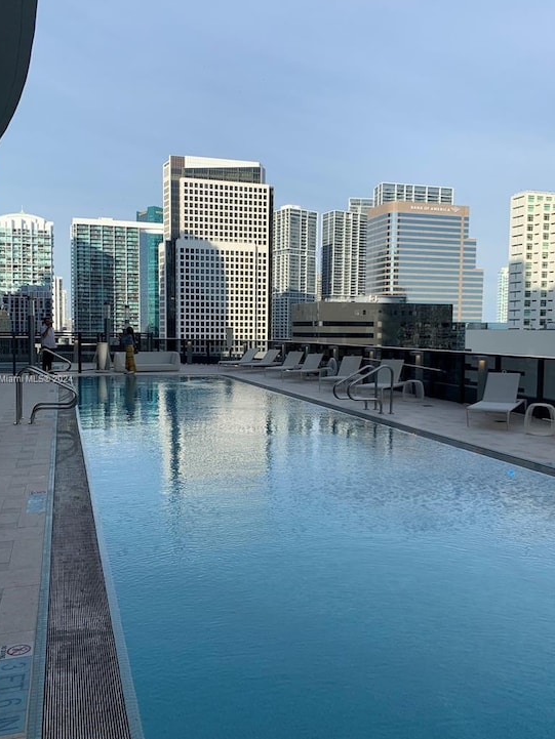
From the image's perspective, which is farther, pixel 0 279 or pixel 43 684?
pixel 0 279

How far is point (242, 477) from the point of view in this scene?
5.87 m

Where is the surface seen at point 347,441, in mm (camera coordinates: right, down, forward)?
(801, 826, 7782)

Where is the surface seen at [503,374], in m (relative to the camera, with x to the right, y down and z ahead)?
(2.96, 0.07, 8.93)

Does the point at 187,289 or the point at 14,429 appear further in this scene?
the point at 187,289

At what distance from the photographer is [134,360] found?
58.8ft

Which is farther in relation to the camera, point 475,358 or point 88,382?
point 88,382

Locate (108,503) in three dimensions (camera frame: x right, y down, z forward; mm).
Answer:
(-1245, 989, 4948)

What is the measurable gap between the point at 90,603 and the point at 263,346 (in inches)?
761

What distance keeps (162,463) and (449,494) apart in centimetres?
268

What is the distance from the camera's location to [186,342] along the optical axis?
22397 mm

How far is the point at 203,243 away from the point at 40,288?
1875cm

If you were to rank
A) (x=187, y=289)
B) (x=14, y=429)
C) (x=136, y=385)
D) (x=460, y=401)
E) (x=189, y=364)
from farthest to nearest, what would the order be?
(x=187, y=289) > (x=189, y=364) > (x=136, y=385) > (x=460, y=401) > (x=14, y=429)

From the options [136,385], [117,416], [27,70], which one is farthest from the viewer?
[136,385]

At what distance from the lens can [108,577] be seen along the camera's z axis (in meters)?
3.47

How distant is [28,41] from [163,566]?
4563 mm

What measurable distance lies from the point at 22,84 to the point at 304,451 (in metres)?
4.89

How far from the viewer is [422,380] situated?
1247 cm

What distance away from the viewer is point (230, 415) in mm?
9880

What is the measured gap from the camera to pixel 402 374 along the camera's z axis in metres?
12.8

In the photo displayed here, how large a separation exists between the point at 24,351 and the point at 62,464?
1359 centimetres

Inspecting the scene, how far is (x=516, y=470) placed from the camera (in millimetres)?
6206

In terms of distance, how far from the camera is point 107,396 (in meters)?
12.5
